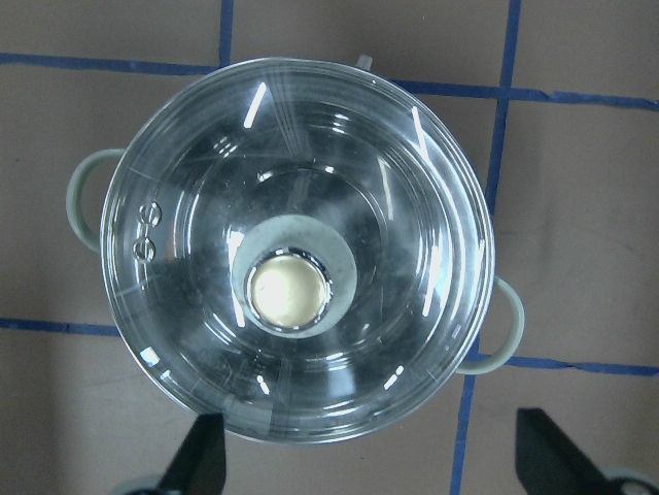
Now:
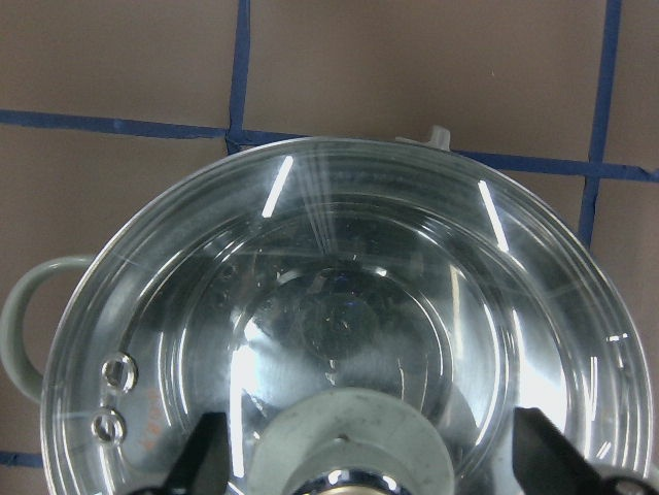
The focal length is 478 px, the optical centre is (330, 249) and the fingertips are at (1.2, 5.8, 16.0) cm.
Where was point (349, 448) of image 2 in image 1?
[290, 242]
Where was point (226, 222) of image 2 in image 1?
[214, 124]
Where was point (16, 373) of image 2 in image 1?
[79, 230]
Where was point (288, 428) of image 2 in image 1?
[254, 238]
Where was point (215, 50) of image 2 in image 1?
[206, 4]
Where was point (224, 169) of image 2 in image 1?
[211, 81]
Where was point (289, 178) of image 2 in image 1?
[260, 88]
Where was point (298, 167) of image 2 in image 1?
[266, 80]
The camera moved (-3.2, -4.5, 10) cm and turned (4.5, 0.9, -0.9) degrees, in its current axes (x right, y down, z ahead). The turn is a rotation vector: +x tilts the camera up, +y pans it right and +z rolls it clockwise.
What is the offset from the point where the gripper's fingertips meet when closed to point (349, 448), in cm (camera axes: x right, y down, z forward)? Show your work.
Same point in image 1: (290, 242)
Lens distortion: small
Corrected for the turn = (290, 242) rotated by (-4.5, -0.9, 0.9) degrees = (282, 279)
Shift in y = 279 − 448 = -169 px
Pixels from centre = 279 − 249 = 30 px
Depth = (focal length × move down − pixels from centre × move ahead) / shift = (478 × (-4.5) − 30 × 10) / (-169) = (-2151 − 300) / (-169) = -2451 / (-169) = 14.5 cm
Right of the camera = (x − centre x) × depth / focal length = (349 − 330) × 14.5 / 478 = 0.6 cm
Down from the camera = (y − centre y) × depth / focal length = (448 − 249) × 14.5 / 478 = 6.0 cm
Offset = (right, down, depth) − fingertips = (0.6, 6.0, 14.5) − (1.2, 5.8, 16.0) = (-0.6, 0.2, -1.5) cm
Between the fingers? yes
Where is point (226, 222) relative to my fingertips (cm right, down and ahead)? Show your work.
Same point in image 1: (214, 124)
Lens distortion: small
Corrected for the turn = (214, 124) rotated by (-4.5, -0.9, 0.9) degrees = (210, 161)
Shift in y = 161 − 222 = -61 px
Pixels from centre = 161 − 249 = -88 px
Depth = (focal length × move down − pixels from centre × move ahead) / shift = (478 × (-4.5) − (-88) × 10) / (-61) = (-2151 − (-880)) / (-61) = -1271 / (-61) = 20.8 cm
Right of the camera = (x − centre x) × depth / focal length = (226 − 330) × 20.8 / 478 = -4.5 cm
Down from the camera = (y − centre y) × depth / focal length = (222 − 249) × 20.8 / 478 = -1.2 cm
Offset = (right, down, depth) − fingertips = (-4.5, -1.2, 20.8) − (1.2, 5.8, 16.0) = (-5.7, -7.0, 4.8) cm
Between the fingers? no
